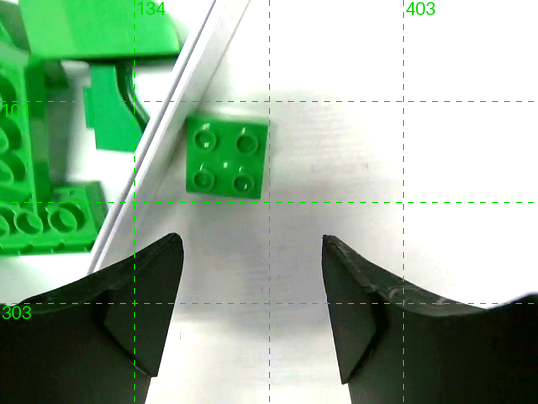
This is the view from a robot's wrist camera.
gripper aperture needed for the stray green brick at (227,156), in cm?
Roughly 3.1 cm.
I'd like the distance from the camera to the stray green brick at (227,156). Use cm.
Roughly 13.3 cm.
